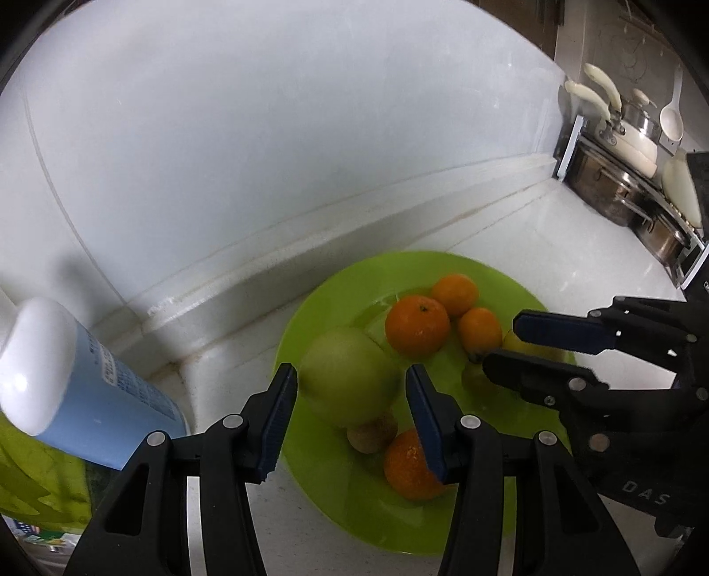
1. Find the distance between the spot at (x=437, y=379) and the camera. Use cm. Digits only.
17.0
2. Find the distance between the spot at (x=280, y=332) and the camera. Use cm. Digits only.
20.0
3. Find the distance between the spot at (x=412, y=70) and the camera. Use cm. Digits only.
14.2
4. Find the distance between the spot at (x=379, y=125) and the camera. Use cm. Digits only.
16.7
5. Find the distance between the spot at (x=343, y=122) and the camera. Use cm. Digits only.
15.1
